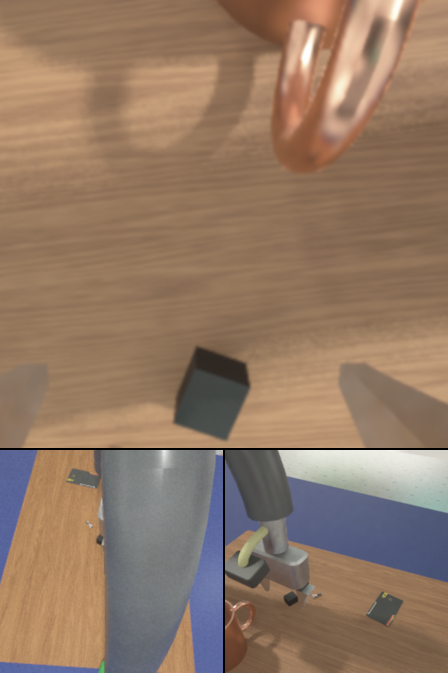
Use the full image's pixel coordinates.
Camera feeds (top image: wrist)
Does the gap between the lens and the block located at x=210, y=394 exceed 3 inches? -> Yep
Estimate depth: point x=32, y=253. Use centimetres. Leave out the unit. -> 15.1
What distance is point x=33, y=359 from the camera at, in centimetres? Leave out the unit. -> 15.8
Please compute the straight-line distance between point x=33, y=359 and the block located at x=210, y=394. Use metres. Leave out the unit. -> 0.071
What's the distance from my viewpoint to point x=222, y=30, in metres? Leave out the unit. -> 0.143
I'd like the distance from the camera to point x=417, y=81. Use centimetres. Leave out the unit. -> 14.9
